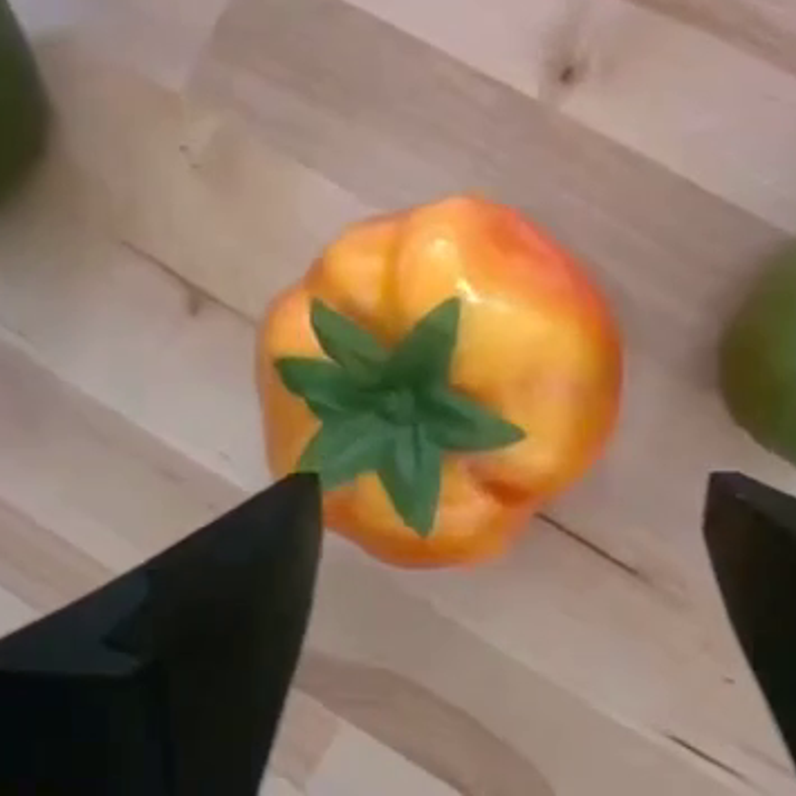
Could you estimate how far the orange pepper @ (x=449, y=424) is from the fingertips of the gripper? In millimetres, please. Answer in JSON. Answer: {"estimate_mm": 33}
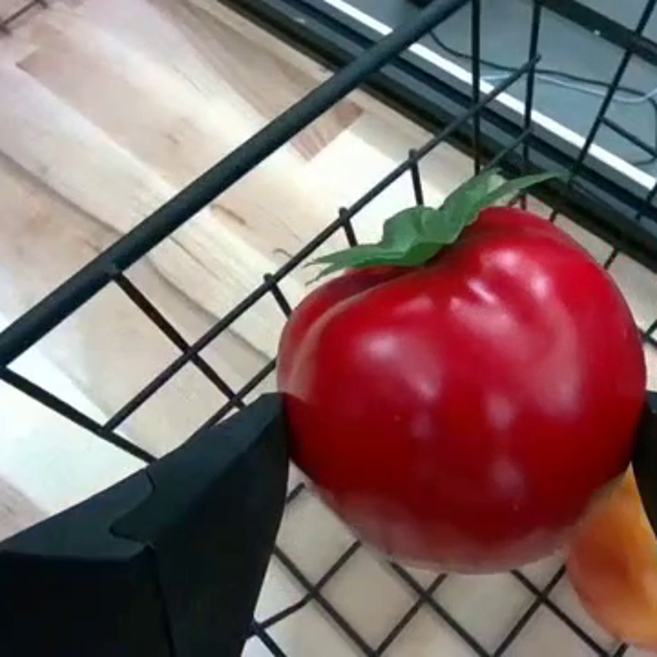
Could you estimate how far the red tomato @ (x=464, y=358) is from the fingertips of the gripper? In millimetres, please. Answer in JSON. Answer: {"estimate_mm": 26}
